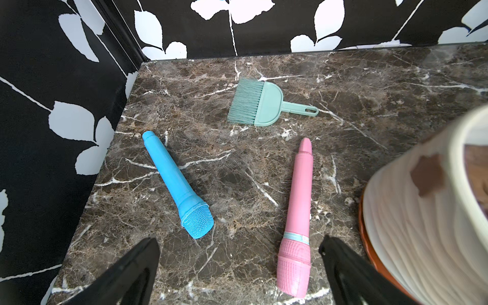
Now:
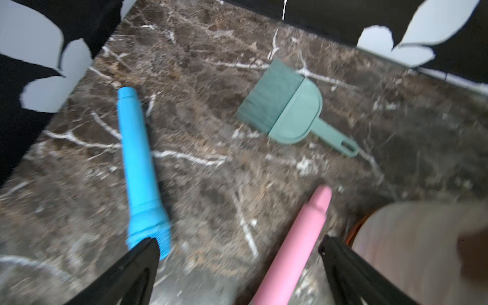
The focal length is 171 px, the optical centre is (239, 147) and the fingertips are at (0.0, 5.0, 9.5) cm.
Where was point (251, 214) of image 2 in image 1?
[262, 179]
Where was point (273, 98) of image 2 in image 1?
[248, 101]
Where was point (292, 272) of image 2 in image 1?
[303, 202]
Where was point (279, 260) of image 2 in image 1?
[292, 199]
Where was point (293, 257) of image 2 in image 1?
[300, 189]
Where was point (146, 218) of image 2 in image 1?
[188, 202]
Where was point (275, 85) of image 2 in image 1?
[246, 93]
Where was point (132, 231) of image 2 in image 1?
[182, 214]
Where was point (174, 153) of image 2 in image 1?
[193, 162]
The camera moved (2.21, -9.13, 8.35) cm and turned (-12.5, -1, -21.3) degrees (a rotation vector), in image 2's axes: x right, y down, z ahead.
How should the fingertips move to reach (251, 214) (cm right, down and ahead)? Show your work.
Same point in image 1: (262, 179)
Lens distortion: small
Without the rotation = (262, 179) rotated by (12.5, 1, 21.3) degrees = (258, 149)
Parallax in y = 149 - 214 = -65 px
Pixels from centre = 149 - 147 = 2 px
Depth = (focal length * move down - pixels from centre * move ahead) / parallax = (171 * (-9.13) - 2 * 8.35) / (-65) = (-1561.23 - 16.7) / (-65) = -1577.93 / (-65) = 24.3 cm
Right of the camera ~ 1.7 cm
Down from the camera ~ 8.9 cm
From the fingertips = (right, down, depth) - fingertips = (1.7, 8.9, 24.3) - (0.0, 5.0, 9.5) = (1.7, 3.9, 14.8) cm
Between the fingers? no
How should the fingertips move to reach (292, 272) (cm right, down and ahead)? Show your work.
Same point in image 1: (303, 202)
Lens distortion: small
Without the rotation = (303, 202) rotated by (12.5, 1, 21.3) degrees = (286, 183)
Parallax in y = 183 - 272 = -89 px
Pixels from centre = 183 - 147 = 36 px
Depth = (focal length * move down - pixels from centre * move ahead) / parallax = (171 * (-9.13) - 36 * 8.35) / (-89) = (-1561.23 - 300.6) / (-89) = -1861.83 / (-89) = 20.9 cm
Right of the camera ~ 6.4 cm
Down from the camera ~ 14.3 cm
From the fingertips = (right, down, depth) - fingertips = (6.4, 14.3, 20.9) - (0.0, 5.0, 9.5) = (6.4, 9.3, 11.4) cm
Between the fingers? no
